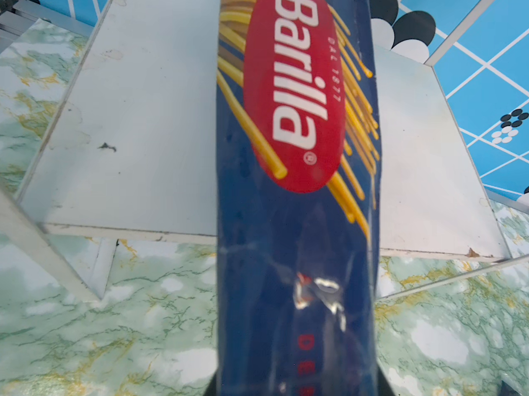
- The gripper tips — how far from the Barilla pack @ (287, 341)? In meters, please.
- It's 0.048 m.
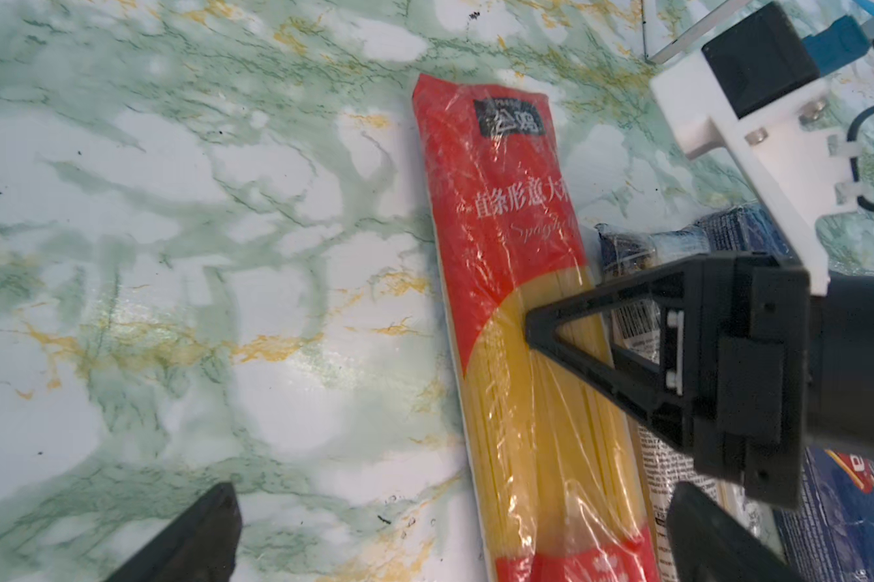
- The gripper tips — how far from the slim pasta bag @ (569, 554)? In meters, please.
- It's 0.124 m.
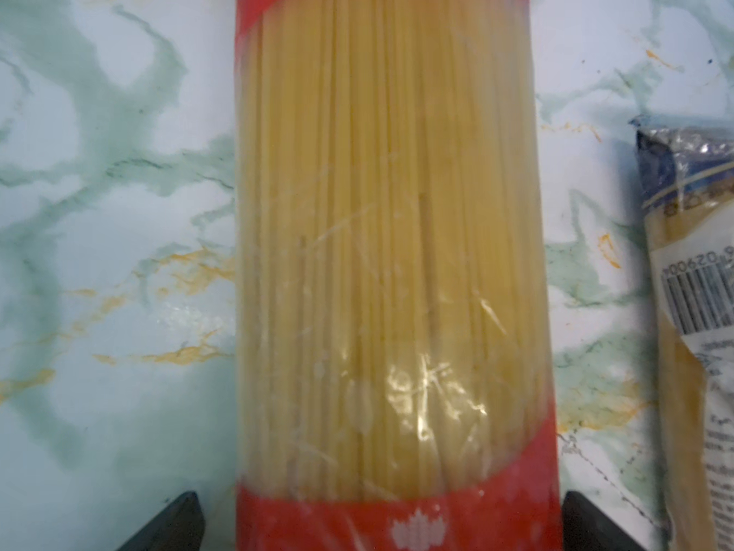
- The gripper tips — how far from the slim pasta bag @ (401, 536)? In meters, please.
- It's 0.026 m.
